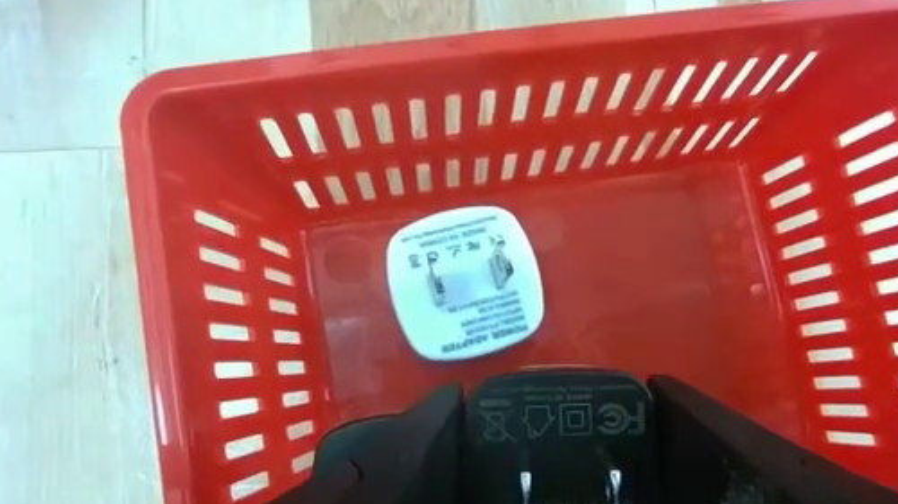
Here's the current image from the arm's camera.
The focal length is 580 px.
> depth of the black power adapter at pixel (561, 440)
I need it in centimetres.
9.2 centimetres
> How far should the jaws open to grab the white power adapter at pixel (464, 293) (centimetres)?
3.0 centimetres
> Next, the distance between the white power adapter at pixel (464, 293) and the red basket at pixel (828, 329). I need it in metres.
0.096 metres
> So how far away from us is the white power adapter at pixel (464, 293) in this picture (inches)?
4.6 inches
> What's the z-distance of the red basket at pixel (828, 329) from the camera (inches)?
5.8 inches
